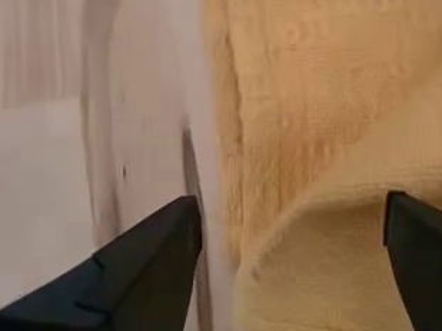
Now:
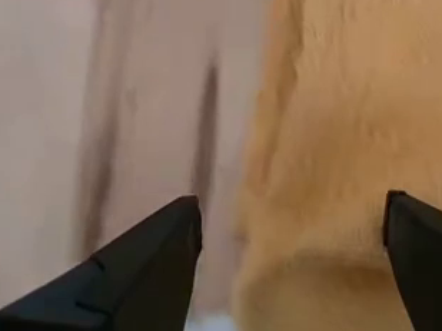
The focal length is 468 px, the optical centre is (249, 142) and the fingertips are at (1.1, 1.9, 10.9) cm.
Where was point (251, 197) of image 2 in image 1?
[235, 229]
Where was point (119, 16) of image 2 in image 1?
[99, 108]
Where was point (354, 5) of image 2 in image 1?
[276, 49]
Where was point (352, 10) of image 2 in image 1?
[276, 54]
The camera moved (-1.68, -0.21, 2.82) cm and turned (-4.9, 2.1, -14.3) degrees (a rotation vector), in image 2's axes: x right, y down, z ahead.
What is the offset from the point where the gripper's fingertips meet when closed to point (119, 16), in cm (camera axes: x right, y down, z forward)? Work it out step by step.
Same point in image 1: (99, 108)
Lens distortion: small
Without the rotation = (99, 108) rotated by (4.9, -2.1, 14.3) degrees = (96, 28)
Disparity in x = 96 - 119 = -23 px
Pixels from centre = 96 - 249 = -153 px
Depth = (focal length * move right - pixels from centre * move ahead) / disparity = (468 * (-1.68) - (-153) * 2.82) / (-23) = (-786.24 - (-431.46)) / (-23) = -354.78 / (-23) = 15.4 cm
Right of the camera = (x - centre x) * depth / focal length = (119 - 249) * 15.4 / 468 = -4.3 cm
Down from the camera = (y - centre y) * depth / focal length = (16 - 142) * 15.4 / 468 = -4.1 cm
From the fingertips = (right, down, depth) - fingertips = (-4.3, -4.1, 15.4) - (1.1, 1.9, 10.9) = (-5.4, -6.0, 4.5) cm
If I closed now, would that point be between the fingertips? no
